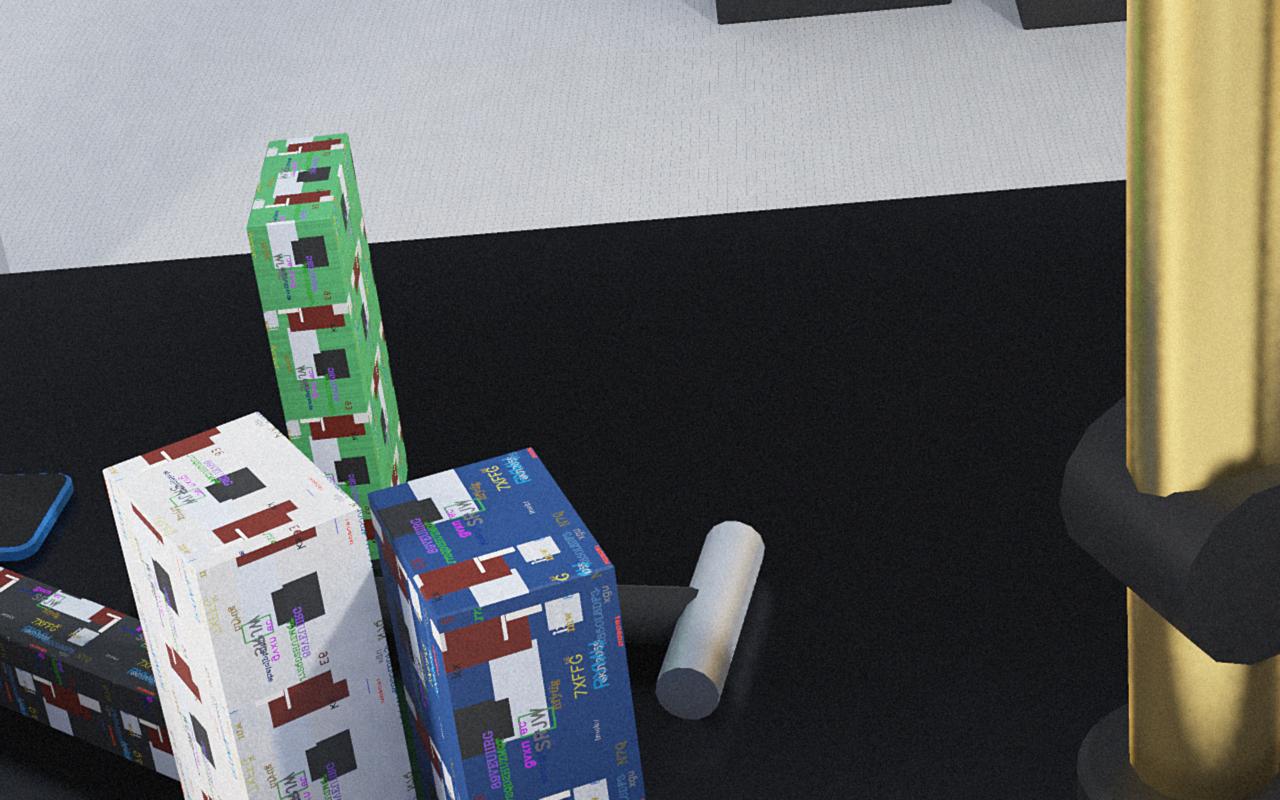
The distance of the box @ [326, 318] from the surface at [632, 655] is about 0.2 metres.
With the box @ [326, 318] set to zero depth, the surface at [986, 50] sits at 2.2 metres.
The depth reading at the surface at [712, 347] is 1.3 metres.
